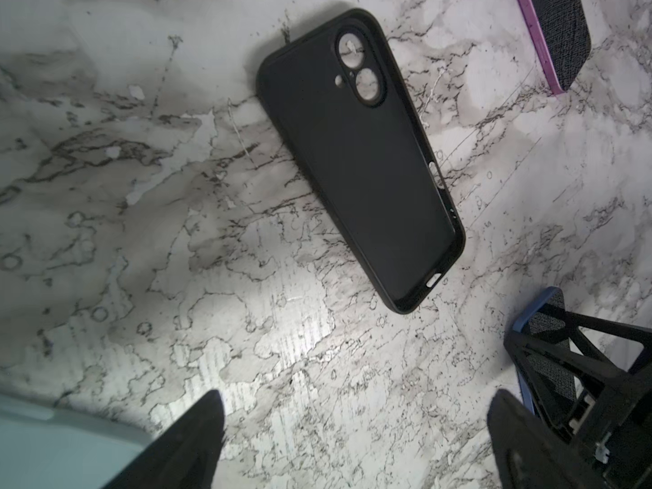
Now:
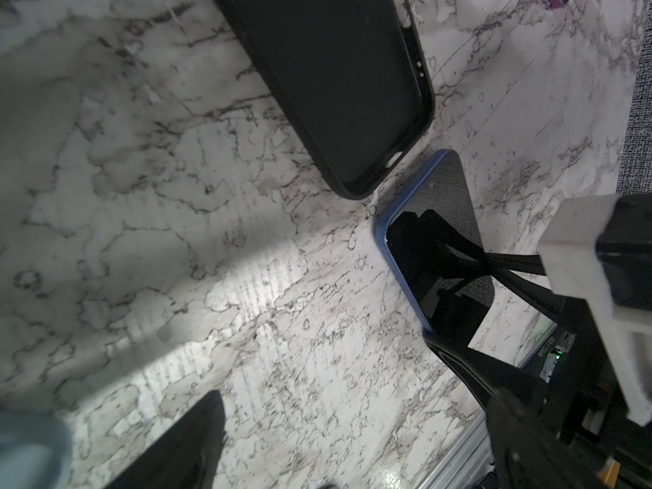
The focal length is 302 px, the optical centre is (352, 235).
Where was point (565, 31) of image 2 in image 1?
[572, 110]
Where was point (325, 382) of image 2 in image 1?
[350, 431]
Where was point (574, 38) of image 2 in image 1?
[584, 114]
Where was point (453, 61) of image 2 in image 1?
[458, 150]
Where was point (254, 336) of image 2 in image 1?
[290, 381]
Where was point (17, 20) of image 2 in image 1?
[160, 169]
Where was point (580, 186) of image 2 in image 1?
[617, 245]
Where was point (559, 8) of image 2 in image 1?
[562, 93]
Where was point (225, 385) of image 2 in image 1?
[265, 422]
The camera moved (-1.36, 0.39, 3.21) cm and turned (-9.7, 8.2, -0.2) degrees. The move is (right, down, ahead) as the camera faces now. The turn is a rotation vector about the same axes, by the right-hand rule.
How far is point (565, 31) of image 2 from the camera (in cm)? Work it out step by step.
Match in image 1: (572, 110)
Lens distortion: small, but non-square pixels can throw off triangulation
Depth by eye ~ 25.6 cm
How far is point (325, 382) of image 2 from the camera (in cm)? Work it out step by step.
Match in image 1: (350, 431)
Lens distortion: small, but non-square pixels can throw off triangulation
Depth by eye ~ 16.1 cm
